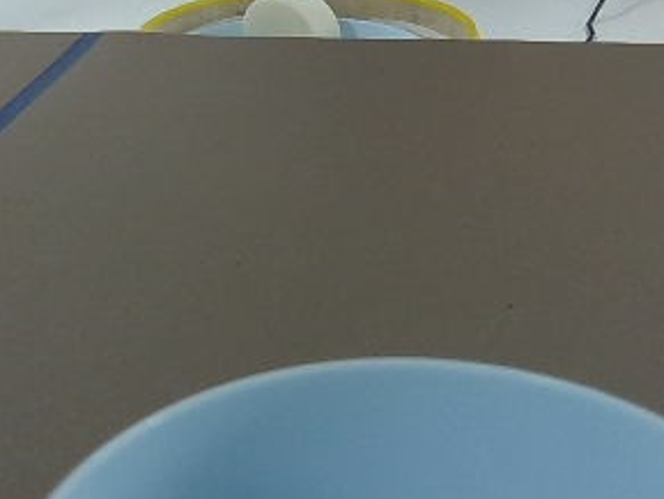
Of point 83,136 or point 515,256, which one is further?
point 83,136

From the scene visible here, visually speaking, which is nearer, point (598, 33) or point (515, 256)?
point (515, 256)

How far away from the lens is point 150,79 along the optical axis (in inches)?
18.97

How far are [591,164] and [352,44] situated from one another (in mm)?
167

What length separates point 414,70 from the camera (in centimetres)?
48.4

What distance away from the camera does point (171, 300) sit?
12.50 inches

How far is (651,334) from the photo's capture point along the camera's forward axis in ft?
0.972

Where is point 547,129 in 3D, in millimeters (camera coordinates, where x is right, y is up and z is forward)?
(85, 47, 420)

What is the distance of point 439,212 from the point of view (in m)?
0.362

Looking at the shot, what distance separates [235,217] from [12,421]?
118 mm

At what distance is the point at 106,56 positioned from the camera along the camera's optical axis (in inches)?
20.16

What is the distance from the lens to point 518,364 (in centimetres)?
28.5

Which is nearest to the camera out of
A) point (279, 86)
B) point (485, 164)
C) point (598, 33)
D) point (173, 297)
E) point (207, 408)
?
point (207, 408)

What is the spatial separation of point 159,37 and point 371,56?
11.2 centimetres

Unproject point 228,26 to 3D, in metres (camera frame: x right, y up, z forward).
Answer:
(-0.071, 0.153, 0.724)

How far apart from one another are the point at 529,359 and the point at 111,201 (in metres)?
0.164

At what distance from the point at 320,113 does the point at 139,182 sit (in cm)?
9.0

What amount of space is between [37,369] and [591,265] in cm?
16.6

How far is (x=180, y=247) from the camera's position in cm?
34.6

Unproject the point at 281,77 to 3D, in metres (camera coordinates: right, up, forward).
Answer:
(-0.023, 0.078, 0.480)

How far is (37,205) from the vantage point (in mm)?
373

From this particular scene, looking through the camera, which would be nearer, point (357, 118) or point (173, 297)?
point (173, 297)

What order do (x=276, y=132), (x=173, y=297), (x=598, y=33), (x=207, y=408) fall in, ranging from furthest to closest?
1. (x=598, y=33)
2. (x=276, y=132)
3. (x=173, y=297)
4. (x=207, y=408)
